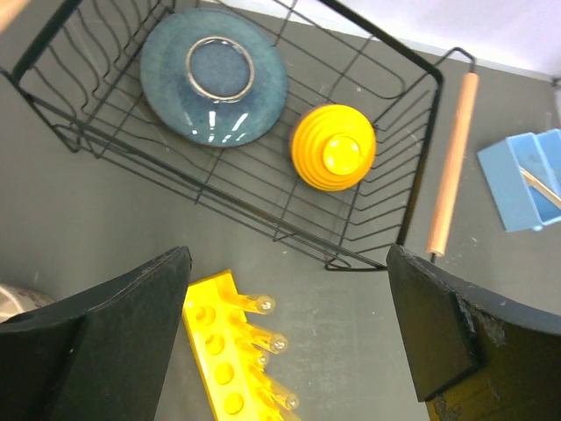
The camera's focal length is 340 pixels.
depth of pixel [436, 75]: 48 cm
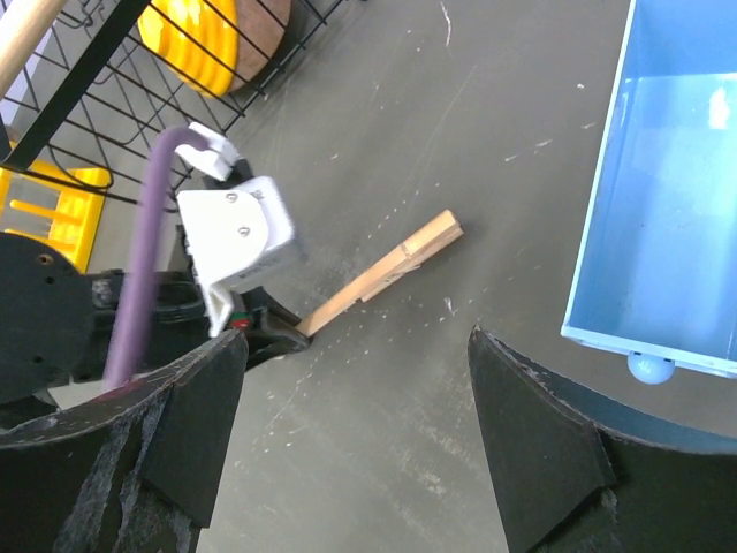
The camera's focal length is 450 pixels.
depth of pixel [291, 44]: 42 cm
